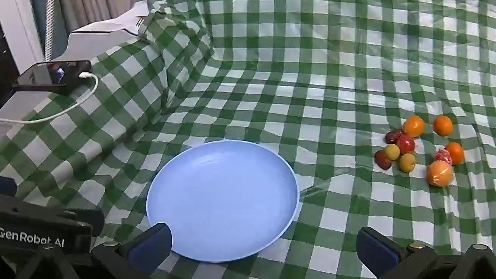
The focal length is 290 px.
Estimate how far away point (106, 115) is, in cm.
38.6
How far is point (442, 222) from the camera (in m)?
0.317
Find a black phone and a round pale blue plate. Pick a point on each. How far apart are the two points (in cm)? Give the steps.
Black phone: pixel (58, 76), depth ≈ 33.9 cm
Round pale blue plate: pixel (227, 198), depth ≈ 37.2 cm
Offset in the image plane ≈ 32.2 cm
Depth offset = 37.2 - 33.9 = 3.3 cm
Distance = sqrt(offset in the image plane^2 + depth offset^2) = sqrt(32.2^2 + 3.3^2) = 32.4 cm
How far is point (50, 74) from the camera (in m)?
0.343
